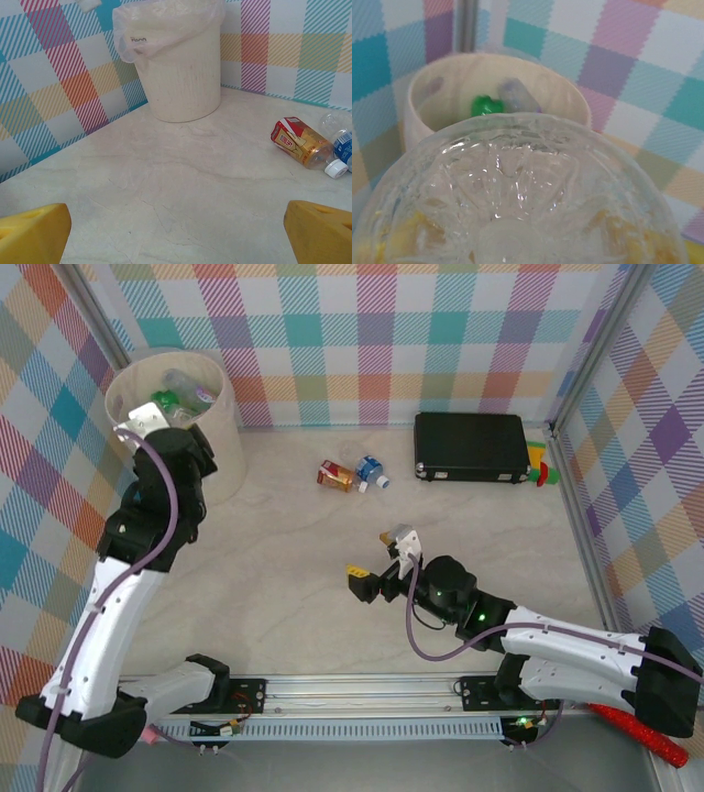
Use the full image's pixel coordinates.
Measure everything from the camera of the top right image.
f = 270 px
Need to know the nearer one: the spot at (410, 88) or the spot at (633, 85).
The spot at (410, 88).
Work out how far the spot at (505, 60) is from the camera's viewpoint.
49.0cm.
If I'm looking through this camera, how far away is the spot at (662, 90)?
50.3cm.
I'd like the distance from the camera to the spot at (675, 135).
53.9cm.
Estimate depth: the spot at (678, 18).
43.5cm.
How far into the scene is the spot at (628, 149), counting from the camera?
59.4cm.
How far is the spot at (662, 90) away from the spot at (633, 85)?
5.0cm.
